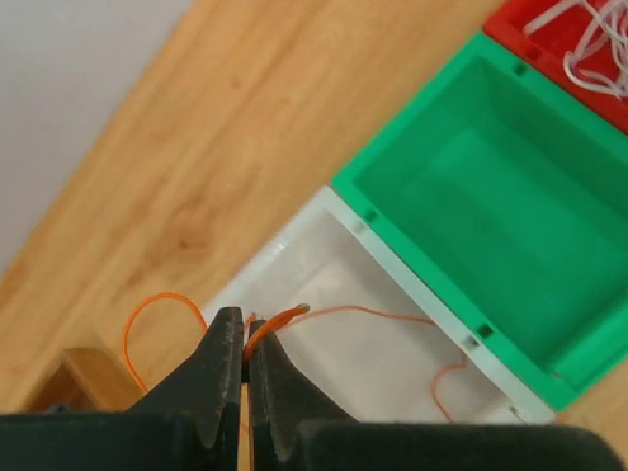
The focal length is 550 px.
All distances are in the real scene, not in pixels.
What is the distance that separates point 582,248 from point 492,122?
10.0 cm

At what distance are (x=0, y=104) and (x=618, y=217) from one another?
453mm

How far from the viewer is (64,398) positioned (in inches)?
16.60

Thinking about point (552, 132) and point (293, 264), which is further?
point (293, 264)

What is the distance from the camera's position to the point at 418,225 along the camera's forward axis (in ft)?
1.290

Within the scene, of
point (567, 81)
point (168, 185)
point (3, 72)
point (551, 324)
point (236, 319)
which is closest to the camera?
point (236, 319)

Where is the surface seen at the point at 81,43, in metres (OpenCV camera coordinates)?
(-0.195, -0.161, 0.445)

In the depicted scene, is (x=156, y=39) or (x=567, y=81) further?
(x=156, y=39)

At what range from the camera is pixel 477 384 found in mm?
364

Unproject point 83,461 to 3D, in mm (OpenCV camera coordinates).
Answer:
(-14, 14, 31)

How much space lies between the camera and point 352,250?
1.333 ft

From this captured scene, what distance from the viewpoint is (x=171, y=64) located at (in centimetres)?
49.8

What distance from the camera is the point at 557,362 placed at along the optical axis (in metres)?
0.312

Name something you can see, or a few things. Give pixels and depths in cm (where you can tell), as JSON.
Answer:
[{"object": "white bin", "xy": [393, 362], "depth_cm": 38.4}, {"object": "thin orange wire", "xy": [279, 319]}]

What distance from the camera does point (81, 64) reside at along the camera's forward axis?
456 mm

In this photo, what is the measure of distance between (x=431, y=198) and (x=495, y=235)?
0.159ft

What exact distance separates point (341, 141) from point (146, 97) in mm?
200

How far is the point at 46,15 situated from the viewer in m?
0.407
